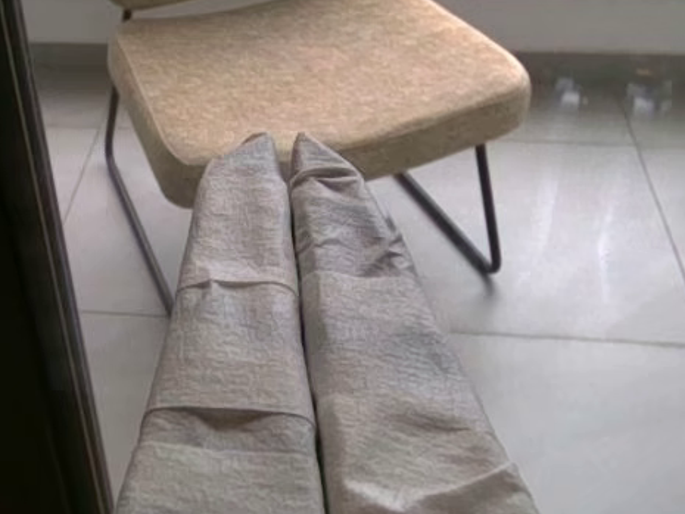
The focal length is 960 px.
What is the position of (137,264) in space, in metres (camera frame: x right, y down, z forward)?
(-0.377, 0.019, 1.732)

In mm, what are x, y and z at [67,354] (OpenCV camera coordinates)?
(-217, 79, 734)

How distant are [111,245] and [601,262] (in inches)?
34.82

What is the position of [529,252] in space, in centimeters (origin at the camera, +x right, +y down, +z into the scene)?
(32.8, -0.4, 178.2)

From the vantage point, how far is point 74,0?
81.54 inches

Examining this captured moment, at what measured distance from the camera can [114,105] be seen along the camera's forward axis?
2043 mm

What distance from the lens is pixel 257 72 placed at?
1.531m

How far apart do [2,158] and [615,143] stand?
1.626m

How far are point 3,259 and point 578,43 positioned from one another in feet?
5.736

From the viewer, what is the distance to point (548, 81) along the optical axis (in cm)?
214.6

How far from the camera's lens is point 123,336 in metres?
1.606

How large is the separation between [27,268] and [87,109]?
4.952 feet

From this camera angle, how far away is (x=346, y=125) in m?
1.423

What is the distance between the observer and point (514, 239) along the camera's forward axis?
1.803 metres

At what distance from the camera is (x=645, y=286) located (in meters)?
1.729

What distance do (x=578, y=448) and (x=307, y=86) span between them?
0.678 meters

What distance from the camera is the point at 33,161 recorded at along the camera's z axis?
0.604m
